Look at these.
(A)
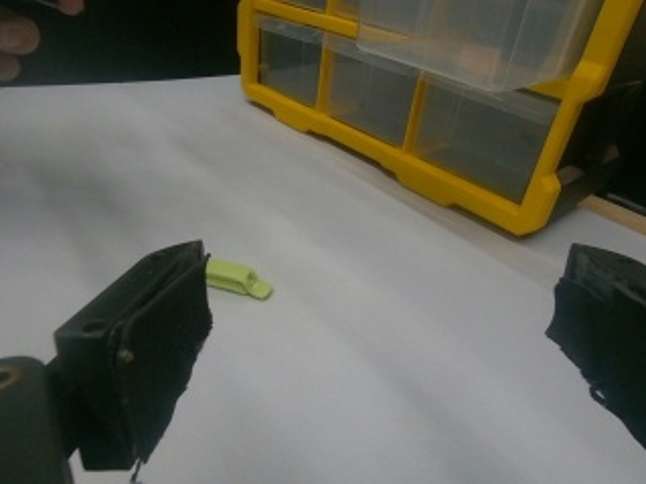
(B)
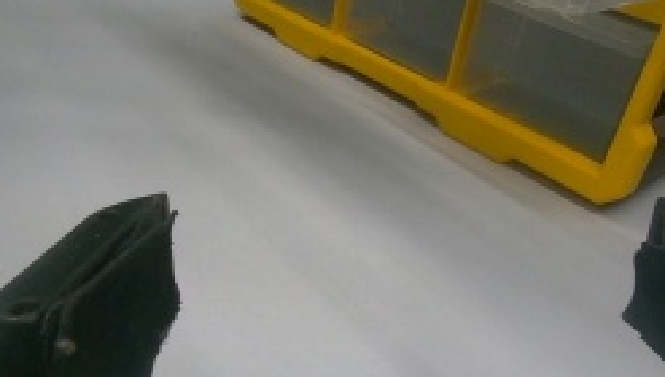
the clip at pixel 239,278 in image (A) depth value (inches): 10
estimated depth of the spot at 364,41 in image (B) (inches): 18
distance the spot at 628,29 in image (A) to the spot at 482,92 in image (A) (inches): 4
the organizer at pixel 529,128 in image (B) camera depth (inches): 14
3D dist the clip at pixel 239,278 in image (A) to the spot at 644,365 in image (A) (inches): 8
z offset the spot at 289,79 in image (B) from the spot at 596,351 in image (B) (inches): 8
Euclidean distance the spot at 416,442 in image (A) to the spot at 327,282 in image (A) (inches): 4
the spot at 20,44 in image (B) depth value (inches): 17
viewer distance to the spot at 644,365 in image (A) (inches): 3
